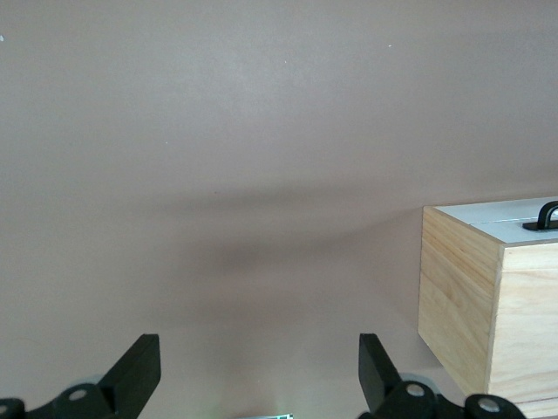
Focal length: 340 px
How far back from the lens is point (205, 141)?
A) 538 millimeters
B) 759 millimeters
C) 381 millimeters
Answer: A)
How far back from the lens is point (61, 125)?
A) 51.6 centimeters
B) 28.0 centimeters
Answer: A)
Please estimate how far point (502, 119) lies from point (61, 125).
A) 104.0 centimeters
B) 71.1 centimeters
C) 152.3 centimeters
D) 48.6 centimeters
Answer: B)
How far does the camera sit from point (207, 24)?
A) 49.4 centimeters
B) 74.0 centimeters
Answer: A)
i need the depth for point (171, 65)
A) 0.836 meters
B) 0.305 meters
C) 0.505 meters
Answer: C)
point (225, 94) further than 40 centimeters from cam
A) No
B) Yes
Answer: B)
